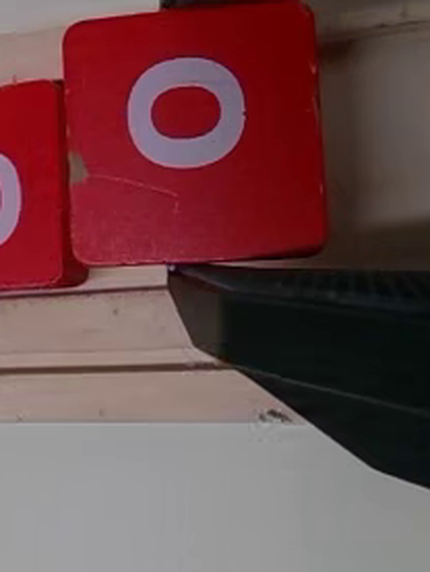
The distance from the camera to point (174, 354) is 120 mm.
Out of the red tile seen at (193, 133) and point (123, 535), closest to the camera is the red tile seen at (193, 133).
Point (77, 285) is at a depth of 120 mm.
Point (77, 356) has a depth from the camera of 124 mm.
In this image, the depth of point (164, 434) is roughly 132 mm.
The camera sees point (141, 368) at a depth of 121 mm.
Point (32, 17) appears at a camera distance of 134 mm.
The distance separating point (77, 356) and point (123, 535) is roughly 31 mm.
